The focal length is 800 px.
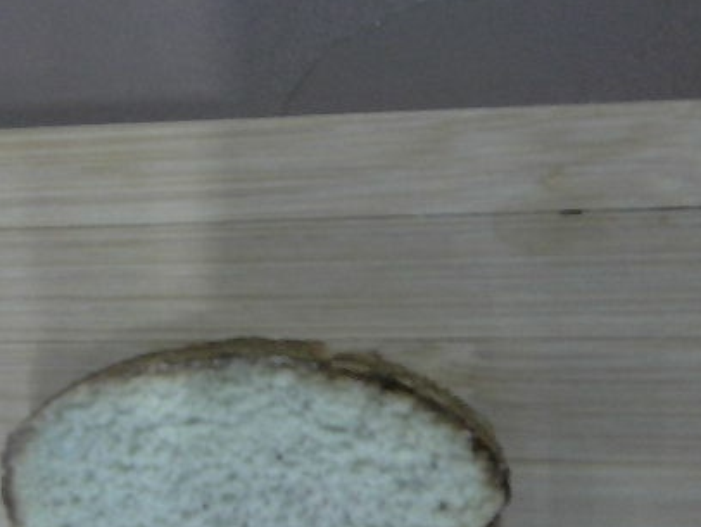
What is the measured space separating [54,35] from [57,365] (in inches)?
2.79

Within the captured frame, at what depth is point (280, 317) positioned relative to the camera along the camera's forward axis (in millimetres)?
153

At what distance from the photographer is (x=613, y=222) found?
14.5 centimetres

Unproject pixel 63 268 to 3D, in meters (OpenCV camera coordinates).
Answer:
(-0.057, 0.001, 0.157)

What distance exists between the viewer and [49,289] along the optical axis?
15.8 cm

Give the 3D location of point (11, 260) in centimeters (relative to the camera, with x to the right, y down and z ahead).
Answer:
(-6.8, -0.1, 15.8)

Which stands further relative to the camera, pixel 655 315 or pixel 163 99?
pixel 163 99

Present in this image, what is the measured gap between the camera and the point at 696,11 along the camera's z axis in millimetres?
155

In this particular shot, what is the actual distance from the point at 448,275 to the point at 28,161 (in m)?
0.09

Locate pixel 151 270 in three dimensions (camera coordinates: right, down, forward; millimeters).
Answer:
(-39, 1, 155)

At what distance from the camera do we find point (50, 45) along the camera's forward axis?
0.17 m

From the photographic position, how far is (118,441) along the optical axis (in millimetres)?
150

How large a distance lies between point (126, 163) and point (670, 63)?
0.11 metres

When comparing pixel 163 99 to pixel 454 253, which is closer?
pixel 454 253

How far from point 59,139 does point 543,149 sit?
9.3 cm

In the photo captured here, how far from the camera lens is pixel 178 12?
0.17 meters

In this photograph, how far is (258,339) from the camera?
0.503 feet

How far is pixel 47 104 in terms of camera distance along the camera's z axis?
0.564 feet

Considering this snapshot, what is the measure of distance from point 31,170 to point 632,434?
0.12 m

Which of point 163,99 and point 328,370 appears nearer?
point 328,370

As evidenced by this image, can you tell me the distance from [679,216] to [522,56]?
0.04 metres
